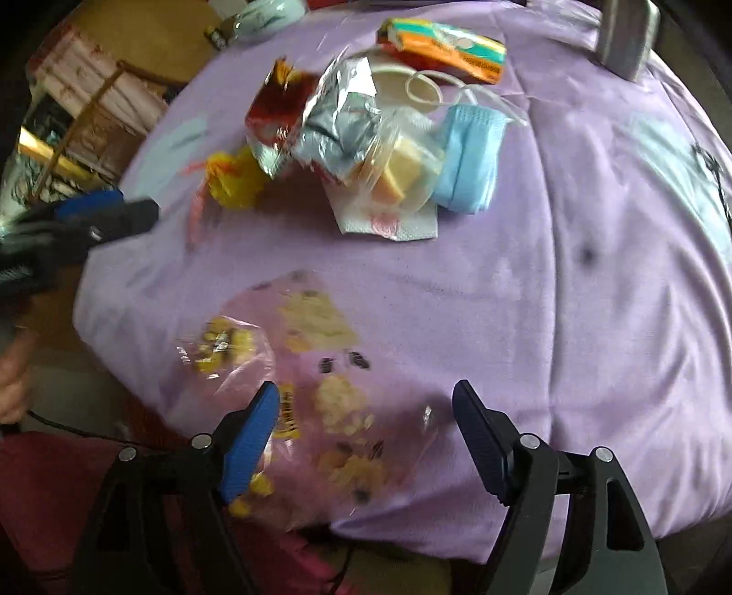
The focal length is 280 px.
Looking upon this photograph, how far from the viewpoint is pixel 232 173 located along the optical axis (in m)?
0.156

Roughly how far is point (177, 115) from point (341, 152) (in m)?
0.430

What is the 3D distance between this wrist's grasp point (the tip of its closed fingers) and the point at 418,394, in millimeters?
23

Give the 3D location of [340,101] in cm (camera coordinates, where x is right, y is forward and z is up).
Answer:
(-1.4, 10.6, 10.0)

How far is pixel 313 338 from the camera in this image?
14.8 cm

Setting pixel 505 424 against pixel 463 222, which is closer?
pixel 505 424

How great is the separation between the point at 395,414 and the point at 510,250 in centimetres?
10.3

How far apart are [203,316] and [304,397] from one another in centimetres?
9.8

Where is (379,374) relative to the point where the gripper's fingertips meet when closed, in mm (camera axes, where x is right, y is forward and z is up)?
(4, 7, 6)

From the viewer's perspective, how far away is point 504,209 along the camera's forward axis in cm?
13.8

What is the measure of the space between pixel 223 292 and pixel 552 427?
21.0 centimetres

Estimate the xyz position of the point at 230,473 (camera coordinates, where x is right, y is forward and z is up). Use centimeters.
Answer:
(-4.0, 6.4, -4.6)

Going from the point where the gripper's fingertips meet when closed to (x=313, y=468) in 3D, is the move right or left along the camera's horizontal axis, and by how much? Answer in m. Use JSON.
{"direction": "left", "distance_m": 0.029}

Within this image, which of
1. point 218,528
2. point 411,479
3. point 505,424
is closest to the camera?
point 218,528

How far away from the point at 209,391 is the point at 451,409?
0.143m

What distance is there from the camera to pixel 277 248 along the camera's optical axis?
0.169 m

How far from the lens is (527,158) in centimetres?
14.0

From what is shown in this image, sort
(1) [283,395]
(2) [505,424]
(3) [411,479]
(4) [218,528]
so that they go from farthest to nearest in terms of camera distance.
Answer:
(1) [283,395] → (3) [411,479] → (2) [505,424] → (4) [218,528]

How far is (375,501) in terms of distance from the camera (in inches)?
4.57

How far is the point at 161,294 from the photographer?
193 mm

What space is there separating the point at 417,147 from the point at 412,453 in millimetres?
148

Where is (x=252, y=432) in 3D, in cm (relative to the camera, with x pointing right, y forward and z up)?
(-4.0, 8.6, -4.2)

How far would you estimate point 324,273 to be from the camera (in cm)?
15.7

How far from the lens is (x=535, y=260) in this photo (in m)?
0.128

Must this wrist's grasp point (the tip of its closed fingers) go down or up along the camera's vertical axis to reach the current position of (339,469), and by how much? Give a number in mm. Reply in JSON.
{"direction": "down", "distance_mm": 42}

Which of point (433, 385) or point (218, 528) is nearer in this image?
point (218, 528)

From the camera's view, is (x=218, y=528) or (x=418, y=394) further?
(x=418, y=394)
